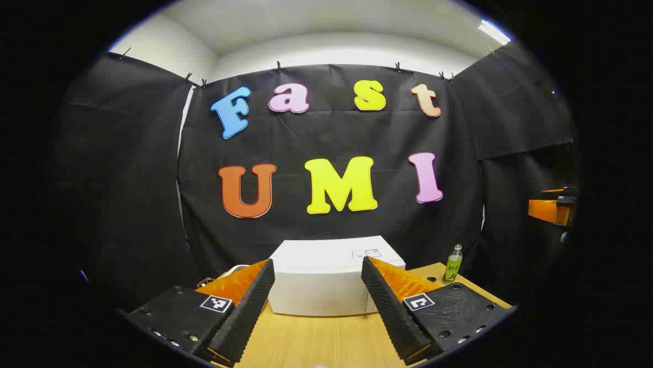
Prompt: is point column 251, row 260 nearer to camera compared to point column 407, row 88
Return a boolean.
Response: true

Prompt: What's the distance from my viewpoint to point column 442, row 267? Reply in plain English.
Response: The camera's distance to point column 442, row 267 comes out to 63.5 cm.

Prompt: Give the 3D distance separating point column 251, row 260 and point column 430, row 188. Reply in plain English.
Response: A straight line from point column 251, row 260 to point column 430, row 188 would be 102.9 cm long.

Prompt: What's the depth to point column 261, row 131? Reply in plain English.
Response: Along the camera's viewing axis, point column 261, row 131 is 84.5 cm out.

Prompt: If you stretched a string from point column 407, row 88 straight to point column 198, row 233, how long would it be? Reply in plain English.
Response: The straight-line distance between point column 407, row 88 and point column 198, row 233 is 159.5 cm.

